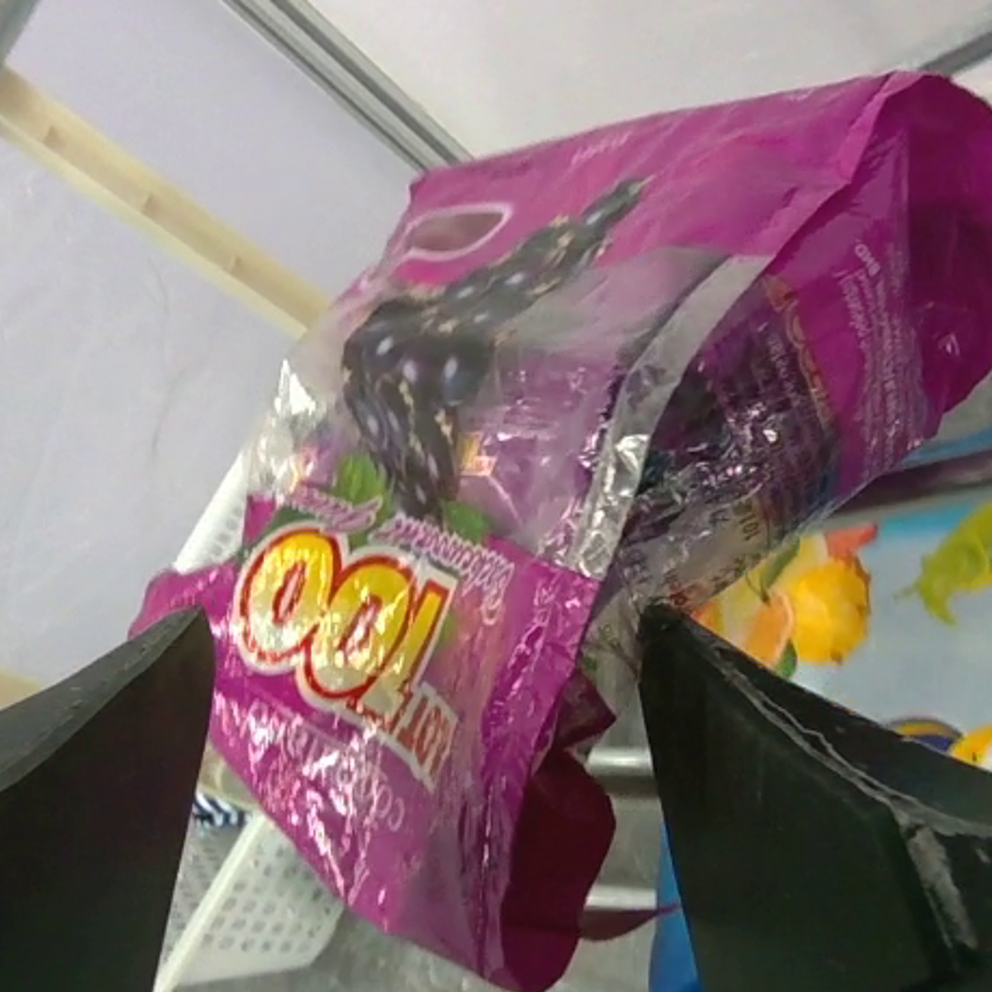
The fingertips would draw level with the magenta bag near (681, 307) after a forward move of 2.3 cm.
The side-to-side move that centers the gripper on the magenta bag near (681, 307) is 3.6 cm to the right.
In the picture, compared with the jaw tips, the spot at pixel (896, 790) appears lower.
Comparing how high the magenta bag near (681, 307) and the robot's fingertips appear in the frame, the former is higher.
